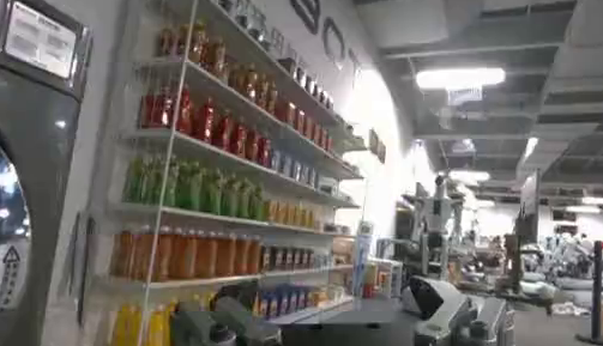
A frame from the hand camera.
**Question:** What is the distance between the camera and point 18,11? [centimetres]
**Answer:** 64.8 centimetres from the camera.

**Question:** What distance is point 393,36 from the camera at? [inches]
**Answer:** 213.5 inches or so.

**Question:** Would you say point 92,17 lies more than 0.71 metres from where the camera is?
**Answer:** yes

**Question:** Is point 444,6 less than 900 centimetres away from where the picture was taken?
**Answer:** yes

